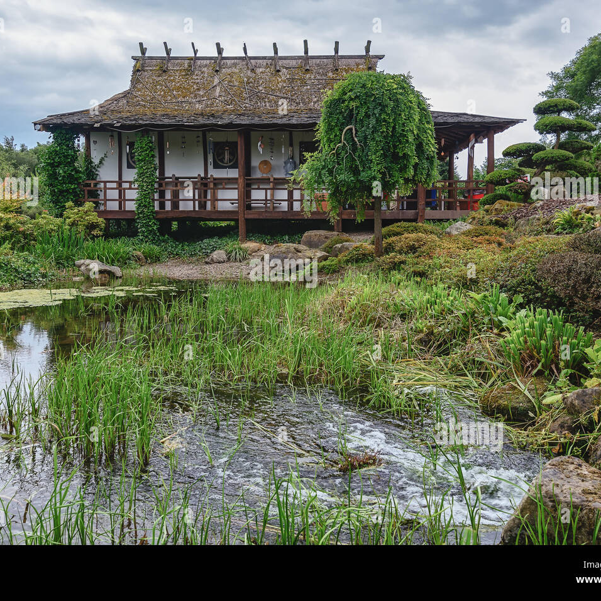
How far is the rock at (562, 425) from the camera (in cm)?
434.0
